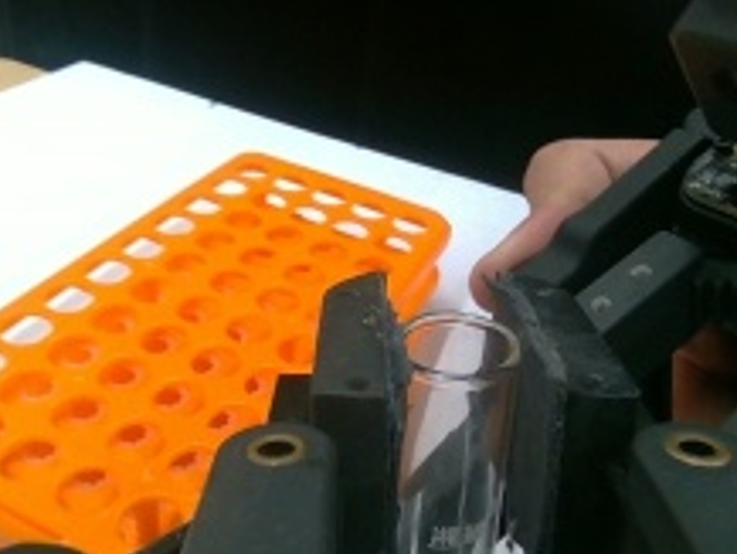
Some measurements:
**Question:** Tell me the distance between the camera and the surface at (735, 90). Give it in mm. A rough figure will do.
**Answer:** 112

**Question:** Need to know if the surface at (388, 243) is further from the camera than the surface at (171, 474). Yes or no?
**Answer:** yes

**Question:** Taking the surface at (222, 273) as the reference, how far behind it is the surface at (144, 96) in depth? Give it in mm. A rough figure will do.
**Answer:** 252

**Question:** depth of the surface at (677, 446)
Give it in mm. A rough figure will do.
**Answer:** 72

